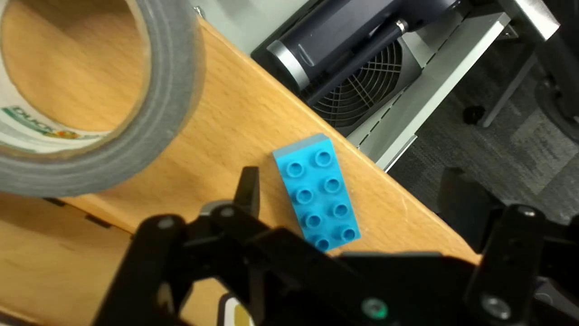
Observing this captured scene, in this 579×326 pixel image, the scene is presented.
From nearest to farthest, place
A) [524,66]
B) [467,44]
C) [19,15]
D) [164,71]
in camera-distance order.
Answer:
[164,71]
[19,15]
[467,44]
[524,66]

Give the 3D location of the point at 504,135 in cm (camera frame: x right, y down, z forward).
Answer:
(81.1, -9.2, 126.4)

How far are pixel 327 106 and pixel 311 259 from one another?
0.797 feet

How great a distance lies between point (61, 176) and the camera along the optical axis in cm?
13.3

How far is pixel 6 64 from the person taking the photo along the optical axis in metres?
0.158

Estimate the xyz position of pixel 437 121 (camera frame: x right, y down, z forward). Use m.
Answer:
(0.531, -0.138, 1.209)

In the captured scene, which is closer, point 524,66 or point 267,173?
point 267,173

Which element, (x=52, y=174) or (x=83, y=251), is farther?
(x=83, y=251)

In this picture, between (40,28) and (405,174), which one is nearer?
(40,28)

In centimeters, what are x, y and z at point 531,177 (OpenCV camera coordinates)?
(96.5, 7.2, 133.3)

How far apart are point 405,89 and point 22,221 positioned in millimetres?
325

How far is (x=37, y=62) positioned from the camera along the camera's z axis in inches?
6.29

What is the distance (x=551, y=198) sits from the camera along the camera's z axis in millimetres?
1375

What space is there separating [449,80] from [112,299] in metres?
0.301

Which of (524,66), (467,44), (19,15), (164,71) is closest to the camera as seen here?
(164,71)

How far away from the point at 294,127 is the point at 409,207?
90 mm

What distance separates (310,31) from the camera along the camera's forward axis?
10.73 inches

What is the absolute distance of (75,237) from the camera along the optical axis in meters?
0.170

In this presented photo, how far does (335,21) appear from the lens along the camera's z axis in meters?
0.274

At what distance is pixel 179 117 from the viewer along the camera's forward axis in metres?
0.133

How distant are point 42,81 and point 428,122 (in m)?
1.216

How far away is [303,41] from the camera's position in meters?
0.272

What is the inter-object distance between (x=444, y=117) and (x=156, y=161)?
3.996 feet
